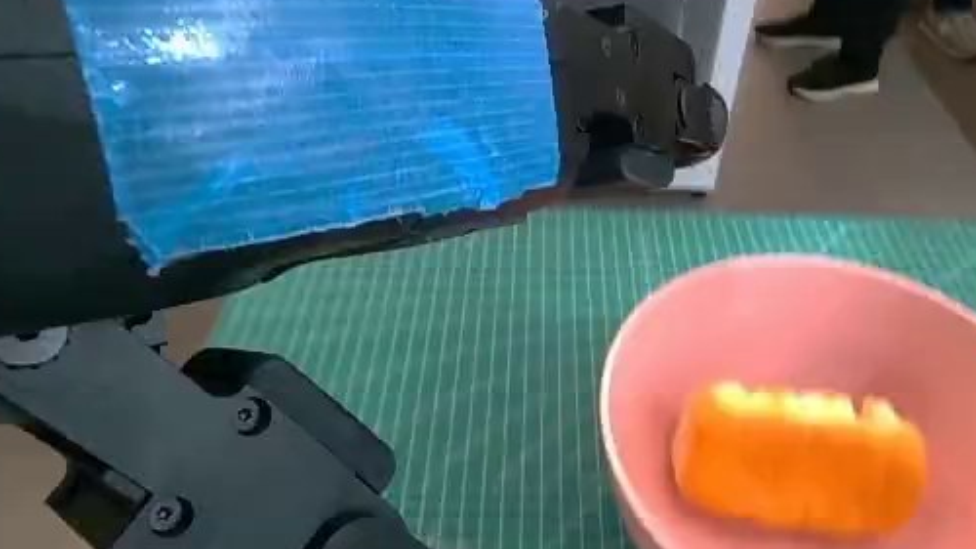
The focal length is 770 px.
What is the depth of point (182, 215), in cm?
5.8
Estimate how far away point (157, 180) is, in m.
0.056
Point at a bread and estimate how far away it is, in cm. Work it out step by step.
Location: (781, 458)
Opposite edges: (674, 446), (926, 476)
Span in the image = √((926 − 674)² + (476 − 446)²) = 254 px
Physical span ≈ 10.5 cm
Distance = focal length × physical span ÷ span in the image = 770 × 10.5 ÷ 254 = 31.8 cm
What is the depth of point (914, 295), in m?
0.355
